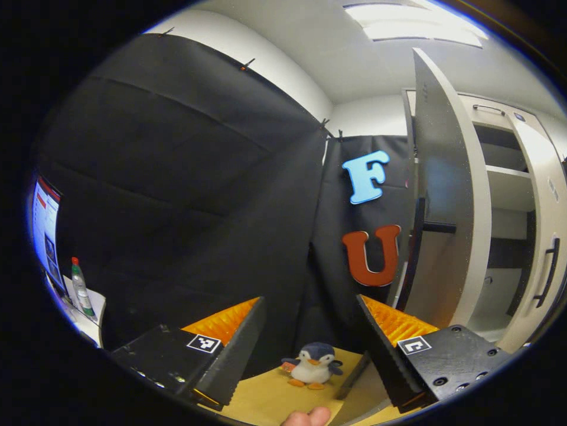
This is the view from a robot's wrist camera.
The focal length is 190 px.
Q: Range to the spot at pixel 368,112?
(A) 62.7 inches
(B) 96.1 inches
(C) 40.9 inches
A: A
Q: Which one is less deep in the scene, the spot at pixel 198,228 or the spot at pixel 293,208?
(A) the spot at pixel 198,228
(B) the spot at pixel 293,208
A: A
Q: The spot at pixel 283,333 or the spot at pixel 161,222: which one is nearer the camera?
(A) the spot at pixel 161,222
(B) the spot at pixel 283,333
A: A
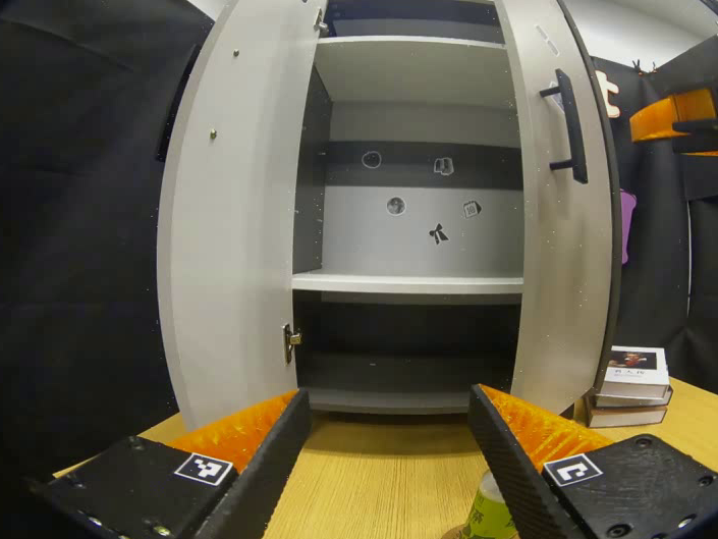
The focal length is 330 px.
Q: Range to the spot at pixel 169,197?
(A) 11.8 inches
(B) 3.7 inches
(C) 6.6 inches
(D) 21.1 inches
A: C
Q: Which one is less deep in the scene, the spot at pixel 238,65 or the spot at pixel 348,136?
(A) the spot at pixel 238,65
(B) the spot at pixel 348,136
A: A
Q: The spot at pixel 208,398 or the spot at pixel 637,66: which one is nearer the camera?
(A) the spot at pixel 208,398
(B) the spot at pixel 637,66
A: A
